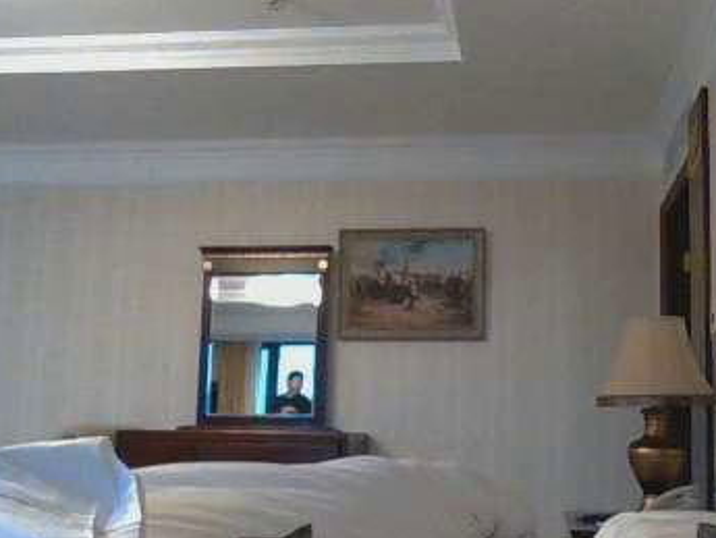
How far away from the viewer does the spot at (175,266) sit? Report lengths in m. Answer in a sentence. It's roughly 4.71 m from the lens.
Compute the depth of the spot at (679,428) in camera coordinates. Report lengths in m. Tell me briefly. Maybe 3.00 m.
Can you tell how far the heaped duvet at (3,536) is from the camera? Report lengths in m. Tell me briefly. Somewhere near 0.83 m.
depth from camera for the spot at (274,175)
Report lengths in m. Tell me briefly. 4.69 m.
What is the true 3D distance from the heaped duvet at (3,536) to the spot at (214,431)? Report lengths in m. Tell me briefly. About 3.20 m.
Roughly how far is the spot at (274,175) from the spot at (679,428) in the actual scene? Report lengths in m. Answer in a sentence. I get 2.65 m.
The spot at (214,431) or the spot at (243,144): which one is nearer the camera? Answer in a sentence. The spot at (214,431) is closest.
